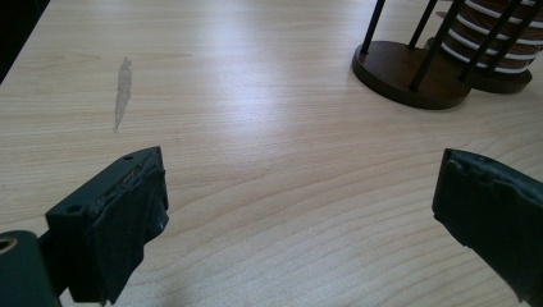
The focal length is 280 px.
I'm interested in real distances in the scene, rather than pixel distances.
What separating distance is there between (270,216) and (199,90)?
0.119 metres

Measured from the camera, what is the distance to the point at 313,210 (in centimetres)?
14.5

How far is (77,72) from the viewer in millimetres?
207

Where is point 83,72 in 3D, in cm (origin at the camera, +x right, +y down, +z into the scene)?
(-14.1, -6.1, 20.8)

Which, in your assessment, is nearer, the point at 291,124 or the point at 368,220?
the point at 368,220

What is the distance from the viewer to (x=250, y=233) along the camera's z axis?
0.132m

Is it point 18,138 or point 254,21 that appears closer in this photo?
point 18,138

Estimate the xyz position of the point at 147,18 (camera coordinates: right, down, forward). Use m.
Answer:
(-0.131, -0.143, 0.292)

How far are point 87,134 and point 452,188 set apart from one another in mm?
183

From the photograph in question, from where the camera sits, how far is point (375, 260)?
130 millimetres

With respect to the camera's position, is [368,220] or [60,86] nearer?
[368,220]

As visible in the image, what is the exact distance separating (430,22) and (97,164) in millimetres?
472

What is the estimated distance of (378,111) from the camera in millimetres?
221

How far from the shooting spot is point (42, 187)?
0.135 metres

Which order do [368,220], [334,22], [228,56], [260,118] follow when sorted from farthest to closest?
1. [334,22]
2. [228,56]
3. [260,118]
4. [368,220]

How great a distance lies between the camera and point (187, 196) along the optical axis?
0.142 meters

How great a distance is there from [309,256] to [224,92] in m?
0.137

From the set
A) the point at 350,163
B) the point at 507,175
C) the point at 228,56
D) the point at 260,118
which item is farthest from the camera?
the point at 228,56

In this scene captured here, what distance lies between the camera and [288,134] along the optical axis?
18.7 centimetres

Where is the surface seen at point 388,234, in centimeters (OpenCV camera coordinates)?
(6.0, 4.1, 14.1)

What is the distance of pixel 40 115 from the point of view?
17.0 centimetres

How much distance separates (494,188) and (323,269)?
0.252ft

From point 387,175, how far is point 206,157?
0.110 metres
